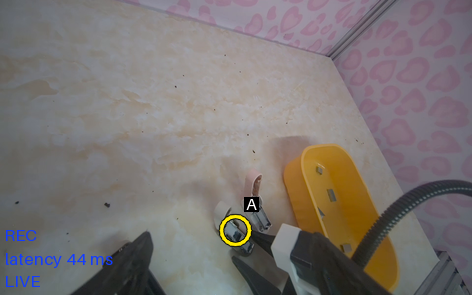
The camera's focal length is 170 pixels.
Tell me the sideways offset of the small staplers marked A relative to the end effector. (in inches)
0.4 inches to the right, approximately.
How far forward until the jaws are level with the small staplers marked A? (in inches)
4.3 inches.
